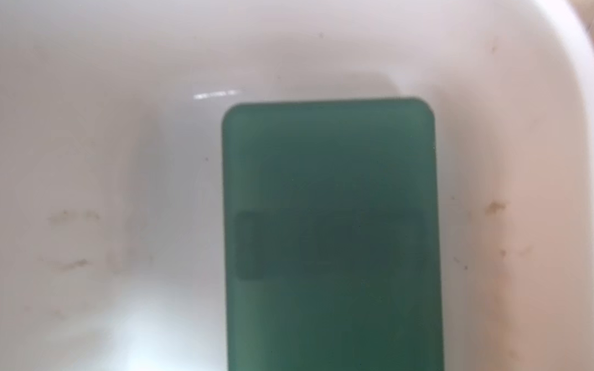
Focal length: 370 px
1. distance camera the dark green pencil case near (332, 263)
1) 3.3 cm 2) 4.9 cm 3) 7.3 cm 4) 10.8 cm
4)
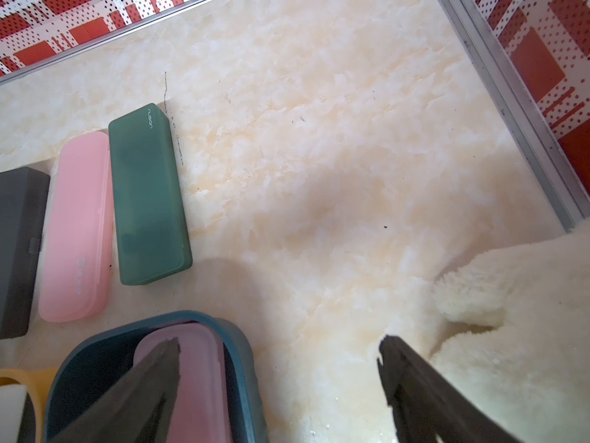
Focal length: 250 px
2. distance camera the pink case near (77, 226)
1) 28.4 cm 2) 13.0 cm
1)
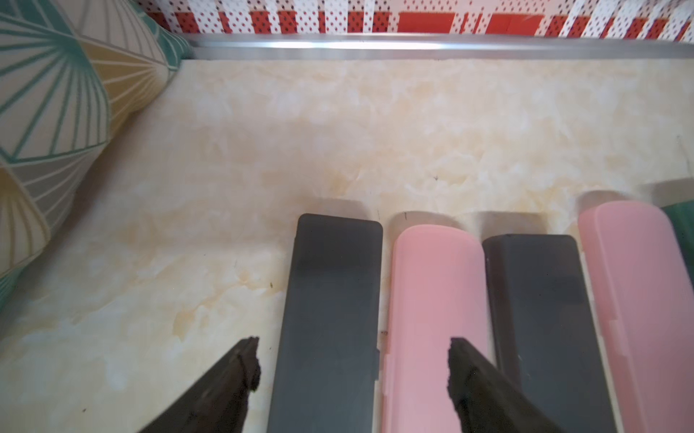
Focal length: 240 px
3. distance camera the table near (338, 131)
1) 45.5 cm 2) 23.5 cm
2)
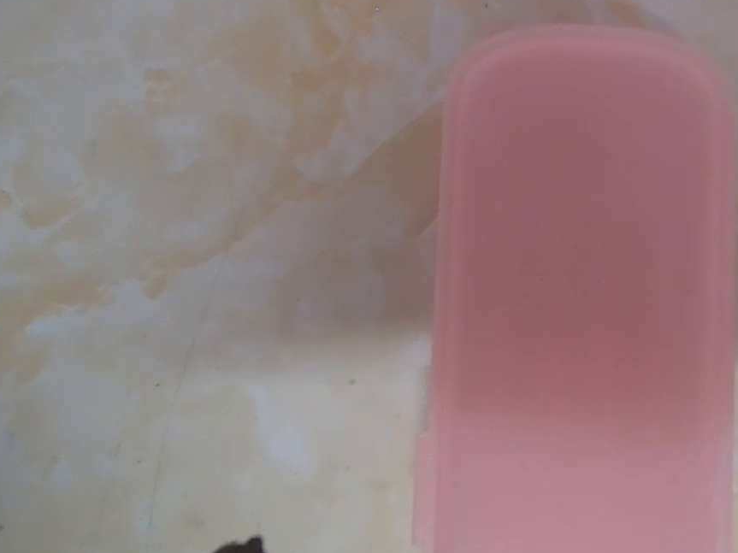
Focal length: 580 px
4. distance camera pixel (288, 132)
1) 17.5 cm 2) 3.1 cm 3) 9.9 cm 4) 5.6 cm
1)
